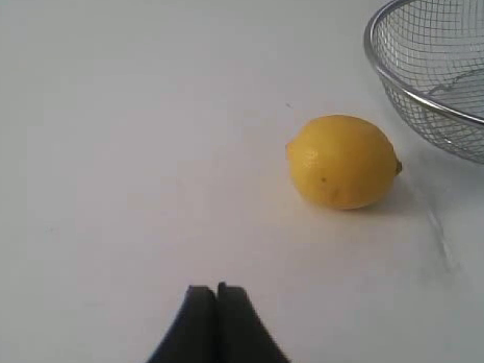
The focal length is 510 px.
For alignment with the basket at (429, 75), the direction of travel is right.
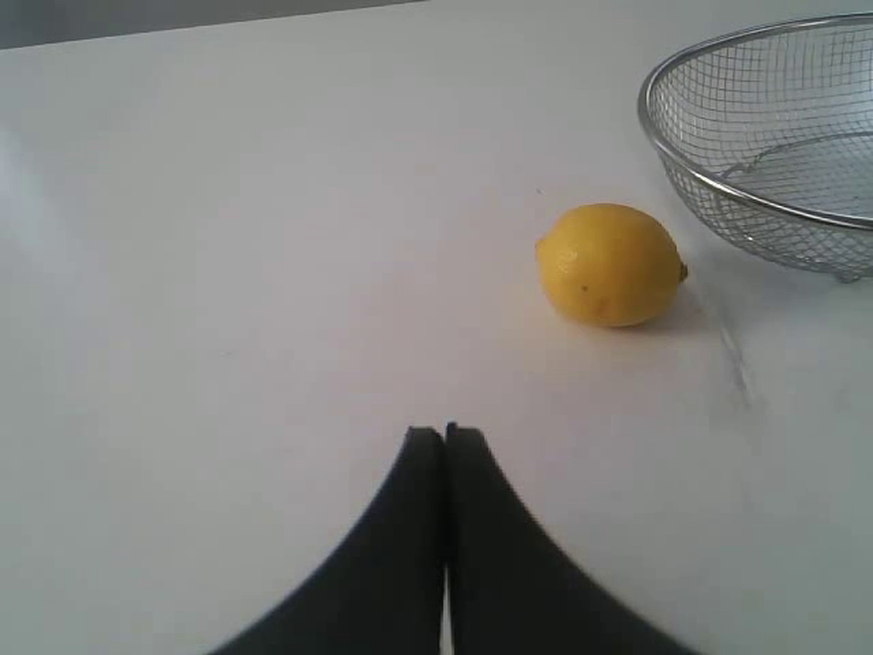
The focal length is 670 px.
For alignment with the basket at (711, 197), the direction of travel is right.
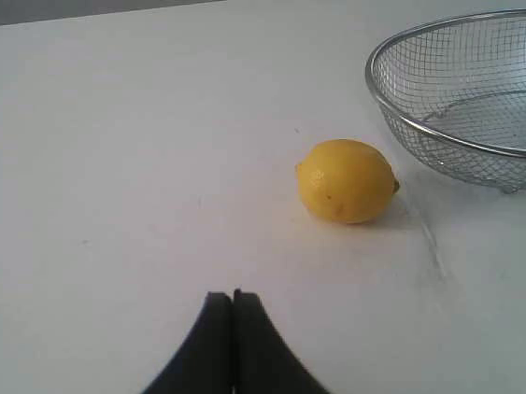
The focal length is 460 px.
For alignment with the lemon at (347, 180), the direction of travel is right.
